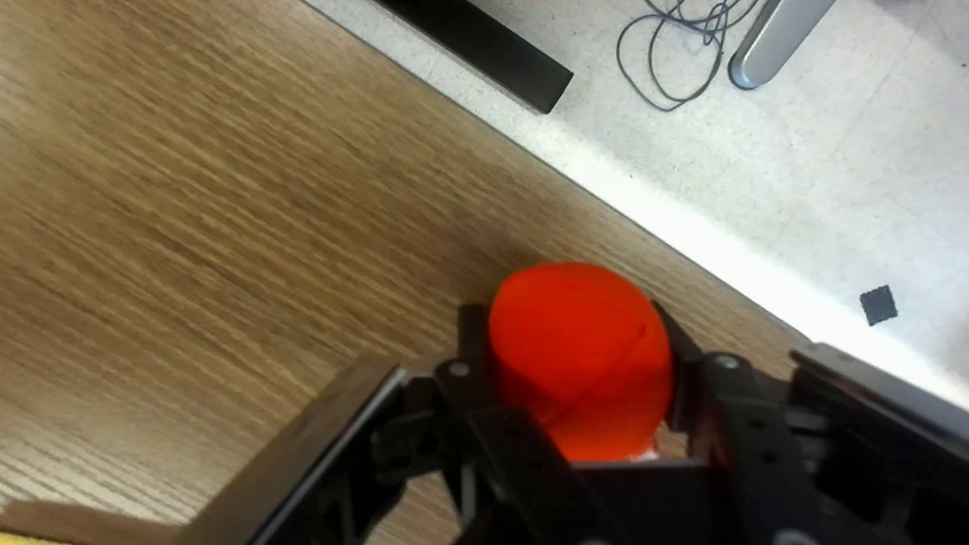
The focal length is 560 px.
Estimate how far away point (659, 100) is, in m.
0.866
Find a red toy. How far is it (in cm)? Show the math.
Location: (582, 364)
Opposite edges: (495, 364), (672, 358)
Size in the image = √((672 - 495)² + (364 - 358)²) = 177 px
True size ≈ 4.2 cm
Depth = focal length · true size / size in the image = 560 · 4.2 / 177 = 13.3 cm
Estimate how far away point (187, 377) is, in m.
0.166
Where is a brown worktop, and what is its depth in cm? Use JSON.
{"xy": [226, 190], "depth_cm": 15.7}
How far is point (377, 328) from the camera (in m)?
0.166
